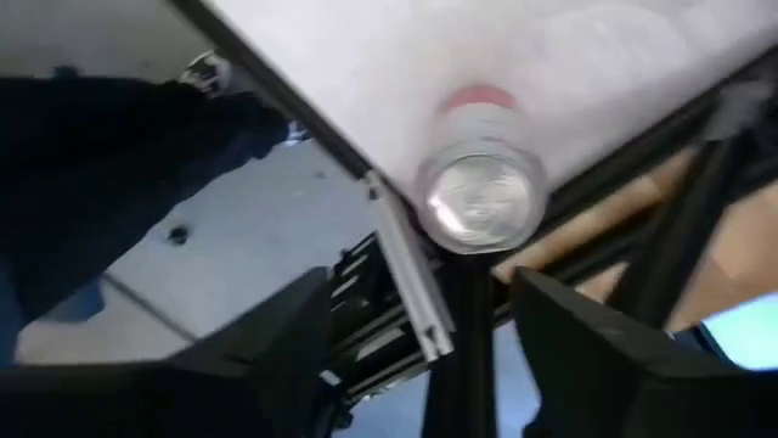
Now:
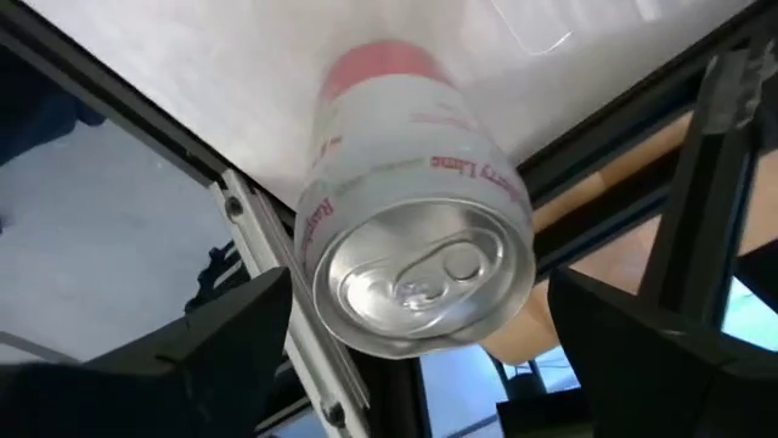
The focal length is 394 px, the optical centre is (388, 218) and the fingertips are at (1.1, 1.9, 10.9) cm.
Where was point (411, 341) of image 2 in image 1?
[472, 247]
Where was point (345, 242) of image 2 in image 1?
[441, 176]
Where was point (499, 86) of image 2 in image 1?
[560, 120]
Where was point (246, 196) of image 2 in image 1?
[381, 188]
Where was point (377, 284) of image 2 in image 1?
[455, 203]
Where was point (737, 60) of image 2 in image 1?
[743, 88]
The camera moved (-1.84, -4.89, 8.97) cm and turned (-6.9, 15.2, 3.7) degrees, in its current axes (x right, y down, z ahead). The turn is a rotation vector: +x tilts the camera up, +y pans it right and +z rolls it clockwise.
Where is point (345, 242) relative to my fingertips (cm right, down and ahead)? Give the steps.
In image 1: (441, 176)
Lens distortion: small
Without the rotation = (441, 176) rotated by (6.9, -15.2, -3.7) degrees = (331, 127)
Shift in y = 127 - 242 = -115 px
Pixels from centre = 127 - 218 = -91 px
Depth = (focal length * move down - pixels from centre * move ahead) / shift = (394 * (-4.89) - (-91) * 8.97) / (-115) = (-1926.66 - (-816.27)) / (-115) = -1110.39 / (-115) = 9.7 cm
Right of the camera = (x - centre x) * depth / focal length = (345 - 388) * 9.7 / 394 = -1.1 cm
Down from the camera = (y - centre y) * depth / focal length = (242 - 218) * 9.7 / 394 = 0.6 cm
Offset = (right, down, depth) - fingertips = (-1.1, 0.6, 9.7) - (1.1, 1.9, 10.9) = (-2.2, -1.3, -1.2) cm
Between the fingers? maybe
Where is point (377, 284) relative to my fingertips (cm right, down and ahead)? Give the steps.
In image 1: (455, 203)
Lens distortion: small
Without the rotation = (455, 203) rotated by (6.9, -15.2, -3.7) degrees = (347, 154)
Shift in y = 154 - 284 = -130 px
Pixels from centre = 154 - 218 = -64 px
Depth = (focal length * move down - pixels from centre * move ahead) / shift = (394 * (-4.89) - (-64) * 8.97) / (-130) = (-1926.66 - (-574.08)) / (-130) = -1352.58 / (-130) = 10.4 cm
Right of the camera = (x - centre x) * depth / focal length = (377 - 388) * 10.4 / 394 = -0.3 cm
Down from the camera = (y - centre y) * depth / focal length = (284 - 218) * 10.4 / 394 = 1.7 cm
Offset = (right, down, depth) - fingertips = (-0.3, 1.7, 10.4) - (1.1, 1.9, 10.9) = (-1.4, -0.2, -0.5) cm
Between the fingers? yes
